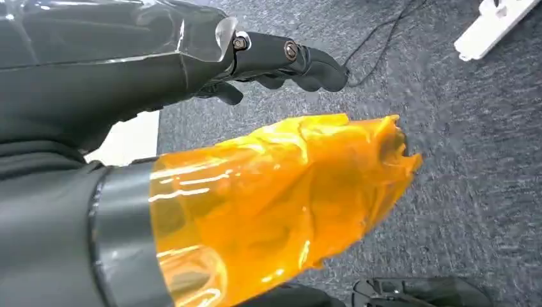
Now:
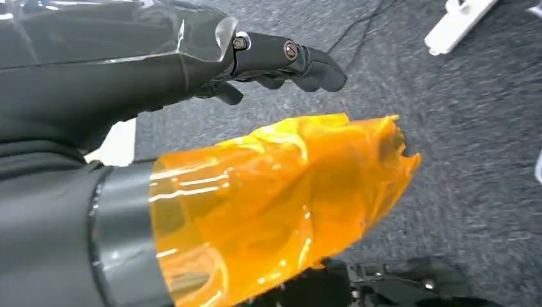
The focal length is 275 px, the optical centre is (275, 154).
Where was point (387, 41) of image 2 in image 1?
[413, 45]
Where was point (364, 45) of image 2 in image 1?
[388, 49]
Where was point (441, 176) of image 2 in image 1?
[469, 191]
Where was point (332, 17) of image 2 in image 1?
[355, 20]
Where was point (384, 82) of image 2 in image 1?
[409, 89]
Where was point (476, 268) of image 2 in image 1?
[506, 293]
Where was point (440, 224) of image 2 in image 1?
[465, 243]
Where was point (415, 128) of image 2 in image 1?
[441, 138]
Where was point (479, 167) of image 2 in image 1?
[513, 183]
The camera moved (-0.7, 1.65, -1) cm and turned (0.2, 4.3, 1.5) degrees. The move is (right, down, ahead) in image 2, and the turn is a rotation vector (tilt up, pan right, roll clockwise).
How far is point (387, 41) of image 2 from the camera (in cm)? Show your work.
Match in image 1: (413, 45)
Lens distortion: small
Without the rotation = (413, 45) rotated by (-0.2, -4.3, -1.5) degrees = (385, 47)
Disparity in y = 47 − 41 = 6 px, too small to triangulate
Depth ≈ 61.9 cm
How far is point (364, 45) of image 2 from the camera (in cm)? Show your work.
Match in image 1: (388, 49)
Lens distortion: small
Without the rotation = (388, 49) rotated by (-0.2, -4.3, -1.5) degrees = (362, 50)
Disparity in y = 50 − 45 = 5 px, too small to triangulate
Depth ≈ 64.6 cm
